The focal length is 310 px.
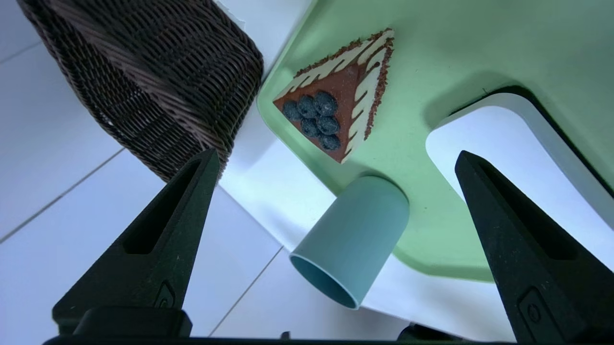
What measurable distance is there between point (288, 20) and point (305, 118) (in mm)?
79

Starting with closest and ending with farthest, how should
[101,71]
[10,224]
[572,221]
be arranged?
[572,221], [101,71], [10,224]

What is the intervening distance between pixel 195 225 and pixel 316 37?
0.17m

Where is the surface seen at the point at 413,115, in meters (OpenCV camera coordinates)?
(0.071, -0.041, 0.214)

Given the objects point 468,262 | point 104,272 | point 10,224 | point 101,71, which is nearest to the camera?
point 104,272

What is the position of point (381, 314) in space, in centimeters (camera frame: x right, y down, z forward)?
(17.6, 34.5, 76.2)

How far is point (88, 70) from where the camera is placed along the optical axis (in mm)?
338

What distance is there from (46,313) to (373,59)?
70.7cm

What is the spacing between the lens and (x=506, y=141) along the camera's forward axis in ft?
0.49

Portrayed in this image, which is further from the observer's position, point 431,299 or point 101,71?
point 431,299

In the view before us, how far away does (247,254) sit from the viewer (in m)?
0.71

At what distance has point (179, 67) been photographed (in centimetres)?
21.8

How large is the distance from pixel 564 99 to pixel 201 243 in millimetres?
665

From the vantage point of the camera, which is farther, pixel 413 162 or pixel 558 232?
pixel 413 162

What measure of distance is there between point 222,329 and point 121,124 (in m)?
0.46

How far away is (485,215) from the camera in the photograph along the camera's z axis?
0.312 ft

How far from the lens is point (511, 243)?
8.1 cm

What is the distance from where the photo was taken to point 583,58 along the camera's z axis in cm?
13.3

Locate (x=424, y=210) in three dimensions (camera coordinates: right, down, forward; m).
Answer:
(0.105, 0.032, 0.282)

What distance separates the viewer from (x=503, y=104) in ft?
0.47

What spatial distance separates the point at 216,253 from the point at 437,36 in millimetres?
638

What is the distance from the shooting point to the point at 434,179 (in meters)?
0.24

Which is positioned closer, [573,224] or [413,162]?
[573,224]
